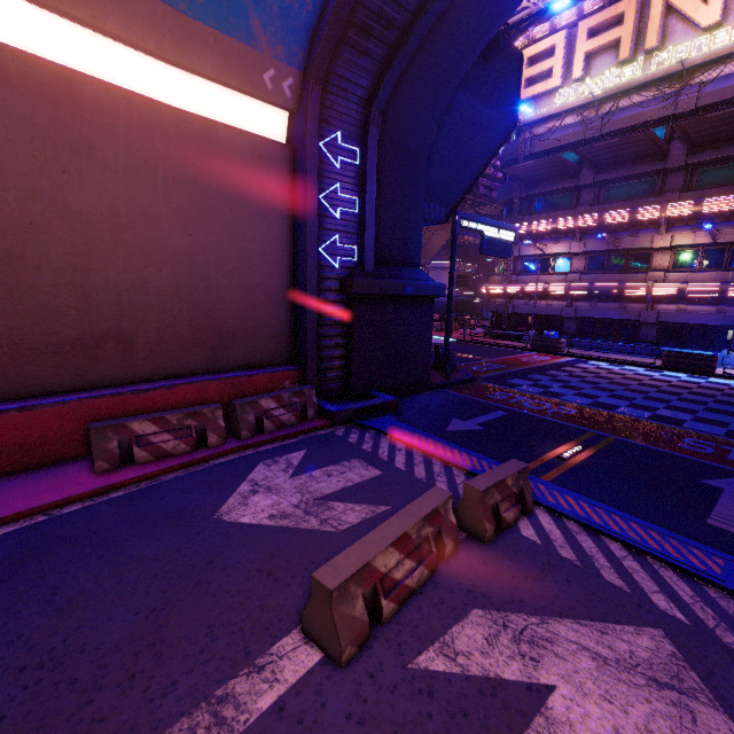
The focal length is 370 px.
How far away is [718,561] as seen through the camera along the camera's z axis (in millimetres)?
5230

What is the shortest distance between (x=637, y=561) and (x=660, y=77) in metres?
29.3

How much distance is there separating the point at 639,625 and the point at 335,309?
975cm

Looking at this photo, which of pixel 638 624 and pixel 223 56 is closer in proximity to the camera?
pixel 638 624

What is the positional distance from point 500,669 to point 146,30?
12081 millimetres

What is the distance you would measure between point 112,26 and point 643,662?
1287cm

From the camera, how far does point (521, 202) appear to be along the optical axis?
3009cm

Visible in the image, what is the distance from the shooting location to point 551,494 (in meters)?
6.88

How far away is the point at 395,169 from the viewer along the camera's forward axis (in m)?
12.3

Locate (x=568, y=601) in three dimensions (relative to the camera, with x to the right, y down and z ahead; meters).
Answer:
(2.50, 2.91, 4.55)

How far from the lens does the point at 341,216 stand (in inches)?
441

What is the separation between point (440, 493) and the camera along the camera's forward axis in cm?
539

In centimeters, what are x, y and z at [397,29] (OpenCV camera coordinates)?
(78, -871, 947)

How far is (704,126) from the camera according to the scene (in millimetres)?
19344

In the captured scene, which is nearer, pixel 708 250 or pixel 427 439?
pixel 427 439

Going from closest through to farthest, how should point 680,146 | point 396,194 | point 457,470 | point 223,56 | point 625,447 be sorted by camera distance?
point 457,470
point 223,56
point 625,447
point 396,194
point 680,146

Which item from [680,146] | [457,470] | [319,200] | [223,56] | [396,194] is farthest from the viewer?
[680,146]

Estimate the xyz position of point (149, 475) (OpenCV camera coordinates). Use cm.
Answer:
(-422, 211, 713)

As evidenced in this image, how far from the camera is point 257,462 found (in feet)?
26.2

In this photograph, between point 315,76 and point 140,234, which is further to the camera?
point 315,76

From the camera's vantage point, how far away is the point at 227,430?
9.37 m

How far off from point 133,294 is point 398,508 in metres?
7.46

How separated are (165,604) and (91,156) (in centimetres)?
840
